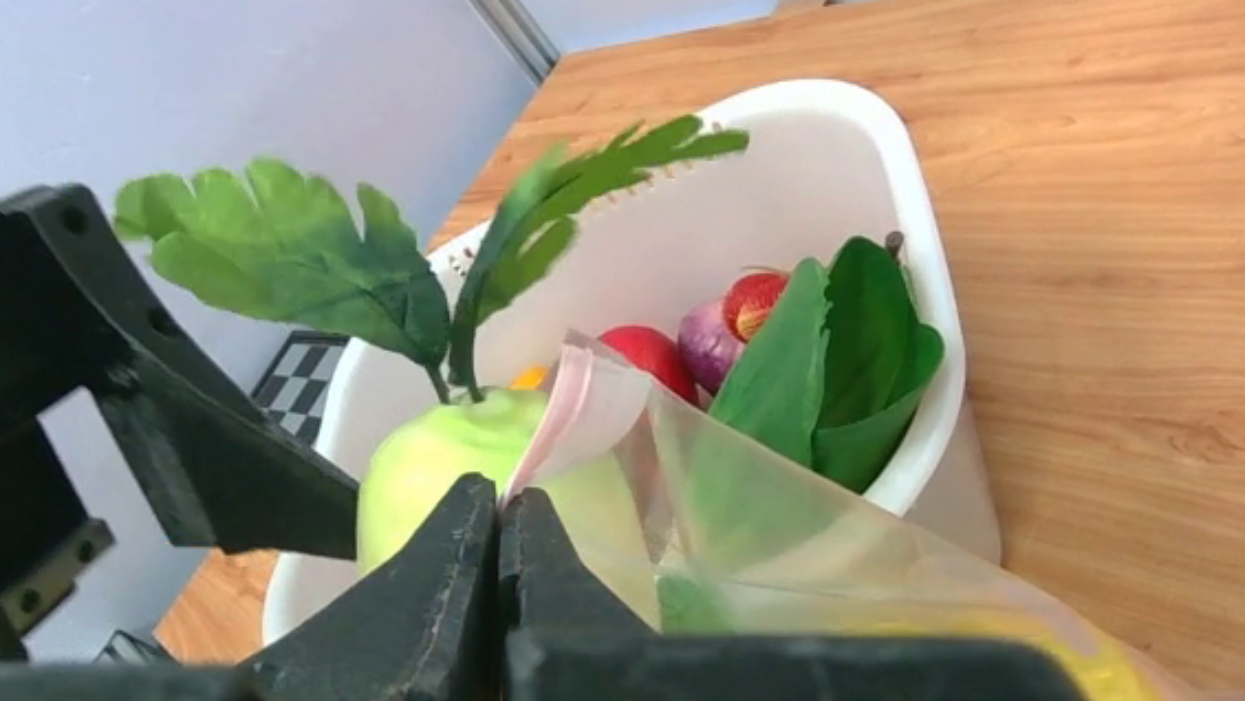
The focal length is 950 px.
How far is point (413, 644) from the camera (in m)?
0.084
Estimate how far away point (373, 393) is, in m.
0.575
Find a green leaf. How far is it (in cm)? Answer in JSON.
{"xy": [258, 245], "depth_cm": 18.8}
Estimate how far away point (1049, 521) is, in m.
0.411
